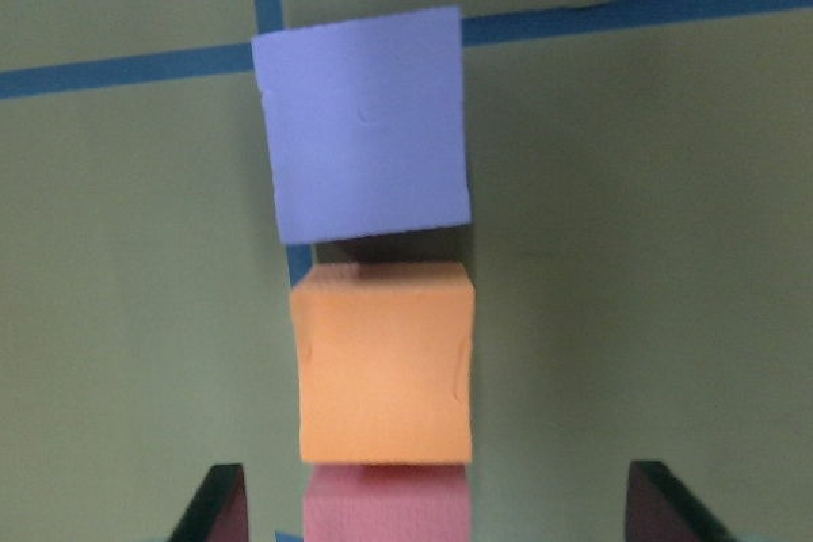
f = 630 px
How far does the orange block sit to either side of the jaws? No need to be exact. 15 millimetres left
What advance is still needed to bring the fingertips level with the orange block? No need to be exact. Roughly 51 millimetres
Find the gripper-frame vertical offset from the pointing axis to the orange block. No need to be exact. 26 millimetres up
